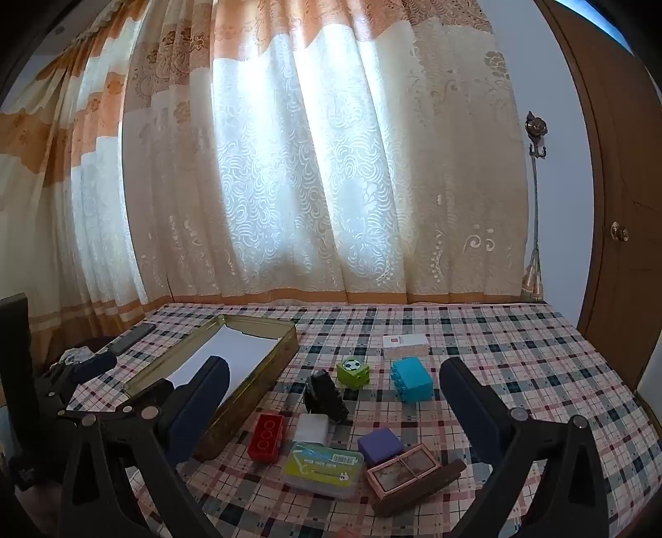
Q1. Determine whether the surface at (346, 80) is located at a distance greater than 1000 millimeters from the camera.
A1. no

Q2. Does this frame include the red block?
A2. yes

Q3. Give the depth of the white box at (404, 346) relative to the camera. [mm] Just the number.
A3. 401

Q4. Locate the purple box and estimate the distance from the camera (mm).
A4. (380, 444), 236 millimeters

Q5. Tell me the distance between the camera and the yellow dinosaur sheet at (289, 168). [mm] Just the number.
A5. yellow dinosaur sheet not found

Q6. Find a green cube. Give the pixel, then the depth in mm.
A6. (353, 372), 349 millimeters

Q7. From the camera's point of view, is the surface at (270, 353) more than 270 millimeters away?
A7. yes

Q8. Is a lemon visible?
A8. no

